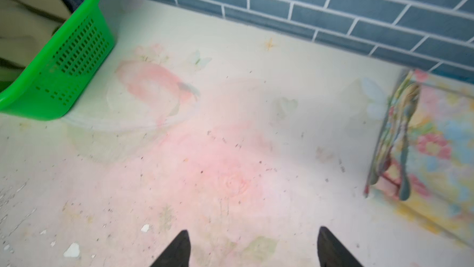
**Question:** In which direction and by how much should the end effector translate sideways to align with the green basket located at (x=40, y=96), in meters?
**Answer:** Left 0.310 m.

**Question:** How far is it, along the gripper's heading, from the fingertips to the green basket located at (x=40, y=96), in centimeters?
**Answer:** 20.7 cm.

